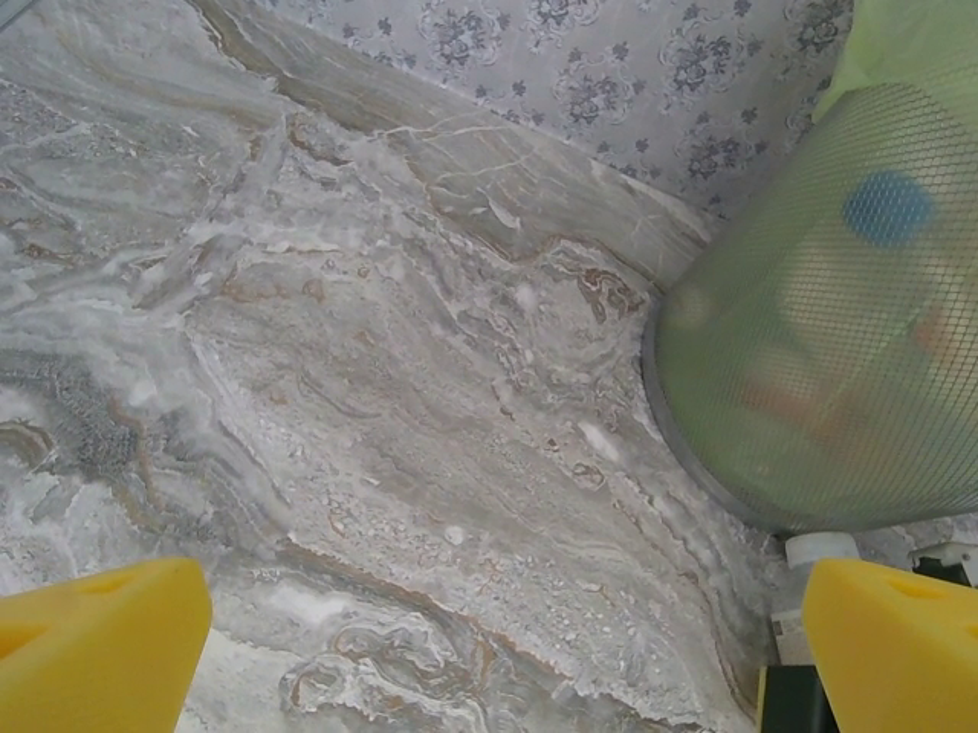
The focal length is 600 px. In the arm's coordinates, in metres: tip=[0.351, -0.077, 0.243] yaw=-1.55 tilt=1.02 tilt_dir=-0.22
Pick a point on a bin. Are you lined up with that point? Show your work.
Bin: pixel (824, 336)
Where the gripper would land if it went straight down: (331, 672)
Error right in the image ≈ 0.191 m
Error up in the image ≈ 0.137 m
Image right, in the arm's axes = (cos(yaw), sin(yaw)) = (cos(-1.55), sin(-1.55)) = (0.021, -1.000)
Image up, in the arm's axes = (-sin(yaw), cos(yaw)) = (1.000, 0.021)
Move = error right × image right + error up × image up = 0.191 × (0.021, -1.000) + 0.137 × (1.000, 0.021) = (0.141, -0.188) m
Goal = tip + move = (0.351, -0.077) + (0.141, -0.188) = (0.492, -0.265) m
Length of the move = √(0.141² + (-0.188)²) = 0.235 m
Lined up (within 0.02 m)? 0.235 ≥ 0.02, so no
